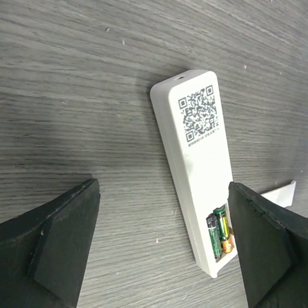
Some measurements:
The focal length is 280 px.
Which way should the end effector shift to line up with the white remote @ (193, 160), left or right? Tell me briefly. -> The lateral correction needed for the white remote @ (193, 160) is to the right.
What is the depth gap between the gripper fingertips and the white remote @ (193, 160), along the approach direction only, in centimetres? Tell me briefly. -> The along-axis distance from the fingertips to the white remote @ (193, 160) works out to 2.0 cm.
